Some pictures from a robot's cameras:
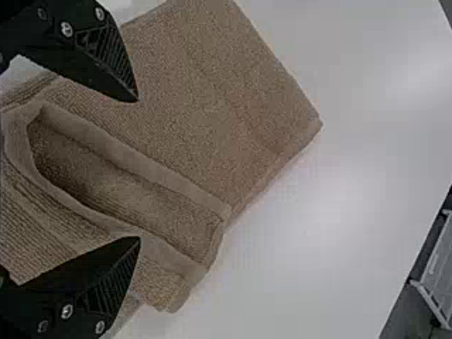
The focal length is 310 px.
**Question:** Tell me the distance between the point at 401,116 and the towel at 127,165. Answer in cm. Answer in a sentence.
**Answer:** In the real scene, the point at 401,116 and the towel at 127,165 are separated by 37.1 cm, point to point.

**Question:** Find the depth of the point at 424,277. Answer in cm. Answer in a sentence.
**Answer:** The point at 424,277 lies at roughly 157.9 cm from the camera.

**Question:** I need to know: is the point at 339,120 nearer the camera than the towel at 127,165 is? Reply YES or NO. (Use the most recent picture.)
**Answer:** NO

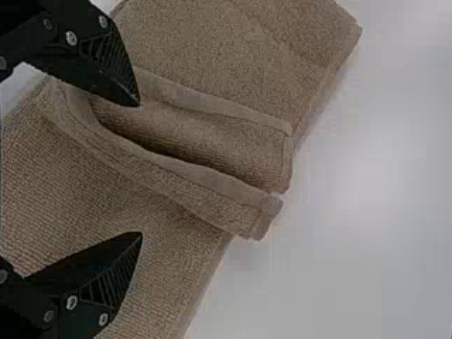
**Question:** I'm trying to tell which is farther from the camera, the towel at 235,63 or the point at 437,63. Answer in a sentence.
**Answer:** Depth comparison of the towel at 235,63 and the point at 437,63: the farther is the point at 437,63.

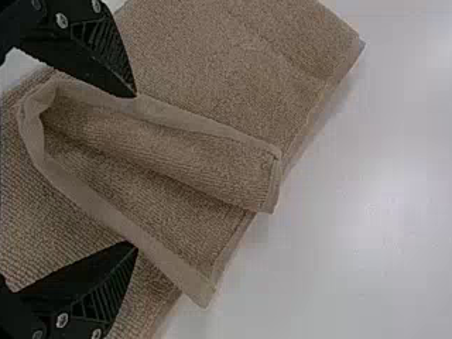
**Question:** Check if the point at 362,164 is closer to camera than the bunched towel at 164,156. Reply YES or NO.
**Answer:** NO

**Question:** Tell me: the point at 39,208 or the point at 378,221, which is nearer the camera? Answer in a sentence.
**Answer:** Comparing the point at 39,208 with the point at 378,221, the nearer to the camera is the point at 39,208.

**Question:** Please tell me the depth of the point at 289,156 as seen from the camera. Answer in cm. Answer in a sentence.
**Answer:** In this image, the depth of the point at 289,156 is roughly 24.1 cm.

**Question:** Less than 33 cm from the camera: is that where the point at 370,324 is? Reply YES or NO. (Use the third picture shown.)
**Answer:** YES

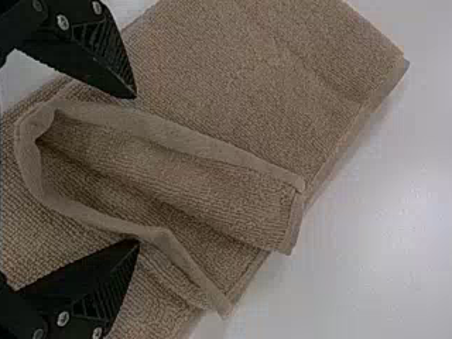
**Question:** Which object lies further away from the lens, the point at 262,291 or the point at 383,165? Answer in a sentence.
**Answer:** Of the point at 262,291 and the point at 383,165, the one with the larger depth is the point at 383,165.

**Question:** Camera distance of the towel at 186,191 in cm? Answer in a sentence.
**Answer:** The photo places the towel at 186,191 at a depth of 19.3 cm.

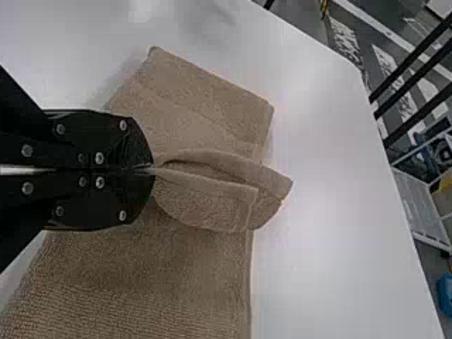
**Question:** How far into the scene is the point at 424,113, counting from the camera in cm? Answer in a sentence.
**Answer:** The point at 424,113 appears at a camera distance of 187.7 cm.

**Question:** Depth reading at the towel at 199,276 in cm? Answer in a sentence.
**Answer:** The z-distance from the camera to the towel at 199,276 is 25.5 cm.

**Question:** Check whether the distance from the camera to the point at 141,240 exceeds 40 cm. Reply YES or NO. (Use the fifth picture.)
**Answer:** NO

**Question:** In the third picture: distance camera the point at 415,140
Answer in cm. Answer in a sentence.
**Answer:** The camera's distance to the point at 415,140 comes out to 30.0 cm.

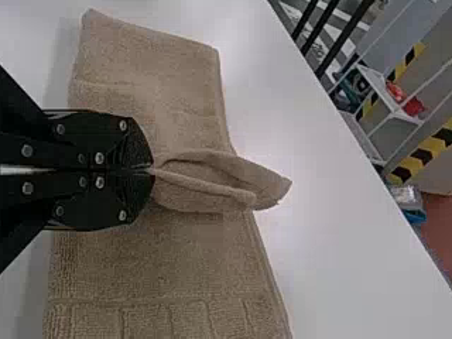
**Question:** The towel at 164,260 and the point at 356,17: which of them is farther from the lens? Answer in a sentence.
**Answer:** Between the towel at 164,260 and the point at 356,17, the one lying at greater depth is the point at 356,17.

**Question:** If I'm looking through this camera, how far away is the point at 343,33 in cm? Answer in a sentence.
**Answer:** From the lens, the point at 343,33 is about 208.9 cm away.

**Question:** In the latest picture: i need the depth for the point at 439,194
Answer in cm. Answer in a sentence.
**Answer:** In camera coordinates, the point at 439,194 has a depth of 240.8 cm.

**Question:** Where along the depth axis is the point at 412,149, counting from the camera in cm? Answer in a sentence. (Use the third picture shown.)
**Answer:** The distance between the lens and the point at 412,149 is 29.6 cm.

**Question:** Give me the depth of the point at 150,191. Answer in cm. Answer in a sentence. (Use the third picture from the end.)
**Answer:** The depth of the point at 150,191 is 19.6 cm.

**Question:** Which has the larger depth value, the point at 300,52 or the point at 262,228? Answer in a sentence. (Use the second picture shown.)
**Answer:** Comparing the point at 262,228 and the point at 300,52, the more distant object is the point at 300,52.

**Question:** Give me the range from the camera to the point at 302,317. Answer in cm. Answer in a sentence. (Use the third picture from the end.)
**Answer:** The camera depth at the point at 302,317 is 20.6 cm.

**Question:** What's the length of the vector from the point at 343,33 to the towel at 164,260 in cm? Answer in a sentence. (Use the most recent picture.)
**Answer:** The distance separating the point at 343,33 and the towel at 164,260 is roughly 230.0 cm.

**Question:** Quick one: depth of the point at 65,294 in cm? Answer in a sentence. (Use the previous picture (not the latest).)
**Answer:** The point at 65,294 is at a depth of 21.0 cm.

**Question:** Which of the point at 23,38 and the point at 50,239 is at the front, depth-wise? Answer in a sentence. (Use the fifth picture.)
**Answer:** In the depth comparison of the point at 23,38 and the point at 50,239, the closer one is the point at 50,239.

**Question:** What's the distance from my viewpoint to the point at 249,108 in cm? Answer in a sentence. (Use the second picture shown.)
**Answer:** The camera's distance to the point at 249,108 comes out to 24.0 cm.

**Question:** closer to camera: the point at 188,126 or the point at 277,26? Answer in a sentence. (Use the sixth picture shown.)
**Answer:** Between the point at 188,126 and the point at 277,26, the one more in the foreground is the point at 188,126.

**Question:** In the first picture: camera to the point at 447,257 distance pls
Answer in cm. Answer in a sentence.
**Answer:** The range from the camera to the point at 447,257 is 167.7 cm.

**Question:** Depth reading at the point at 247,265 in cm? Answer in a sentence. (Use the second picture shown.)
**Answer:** The point at 247,265 appears at a camera distance of 23.7 cm.

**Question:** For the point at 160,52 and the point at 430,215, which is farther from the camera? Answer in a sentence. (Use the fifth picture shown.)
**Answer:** Looking at the point at 160,52 and the point at 430,215, the one further back is the point at 430,215.

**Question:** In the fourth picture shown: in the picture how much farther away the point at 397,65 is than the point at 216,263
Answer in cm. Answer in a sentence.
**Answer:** The depth gap between the point at 216,263 and the farther point at 397,65 is 3.9 cm.

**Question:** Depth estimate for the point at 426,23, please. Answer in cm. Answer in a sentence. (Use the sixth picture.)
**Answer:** The camera depth at the point at 426,23 is 198.4 cm.

